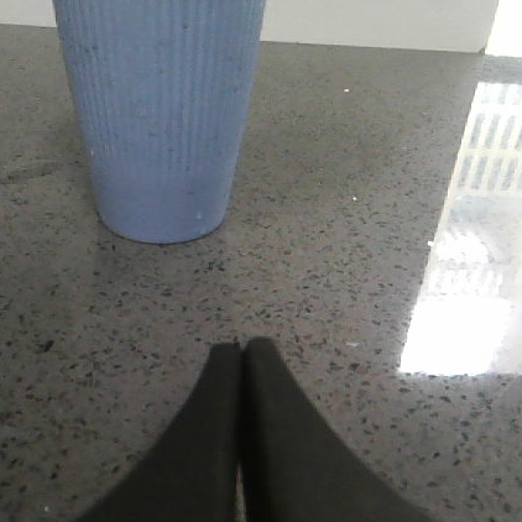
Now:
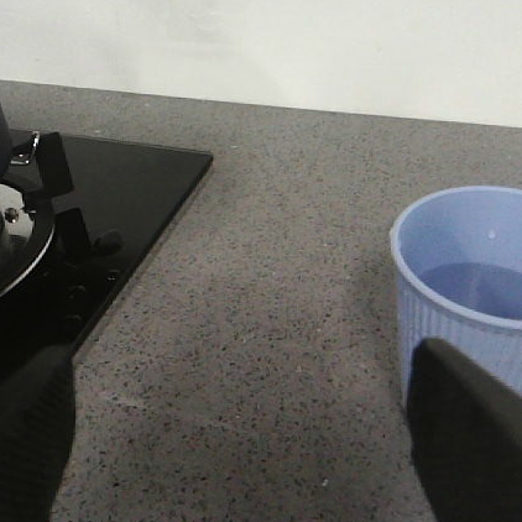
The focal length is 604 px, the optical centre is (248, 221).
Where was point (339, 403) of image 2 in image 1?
[23, 215]
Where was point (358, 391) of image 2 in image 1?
[47, 204]
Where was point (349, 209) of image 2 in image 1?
[54, 87]
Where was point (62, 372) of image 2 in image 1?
on the gripper
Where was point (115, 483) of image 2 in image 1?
out of view
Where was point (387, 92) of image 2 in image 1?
hidden
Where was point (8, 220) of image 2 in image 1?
out of view
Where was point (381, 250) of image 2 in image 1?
hidden
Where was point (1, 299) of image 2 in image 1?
out of view
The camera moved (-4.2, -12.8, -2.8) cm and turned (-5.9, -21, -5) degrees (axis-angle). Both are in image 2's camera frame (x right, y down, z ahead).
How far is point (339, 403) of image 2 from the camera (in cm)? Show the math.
Same point in image 1: (23, 215)
Lens distortion: small
Without the rotation = (23, 215) rotated by (5.9, 21, 5) degrees = (257, 145)
Shift in y = 145 − 403 = -258 px
Pixels from centre = 145 − 221 = -76 px
Depth = (focal length × move down − pixels from centre × move ahead) / shift = (604 × (-12.8) − (-76) × (-2.8)) / (-258) = (-7731.2 − 212.8) / (-258) = -7944 / (-258) = 30.8 cm
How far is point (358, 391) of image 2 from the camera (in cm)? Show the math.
Same point in image 1: (47, 204)
Lens distortion: small
Without the rotation = (47, 204) rotated by (5.9, 21, 5) degrees = (279, 136)
Shift in y = 136 − 391 = -255 px
Pixels from centre = 136 − 221 = -85 px
Depth = (focal length × move down − pixels from centre × move ahead) / shift = (604 × (-12.8) − (-85) × (-2.8)) / (-255) = (-7731.2 − 238) / (-255) = -7969.2 / (-255) = 31.3 cm
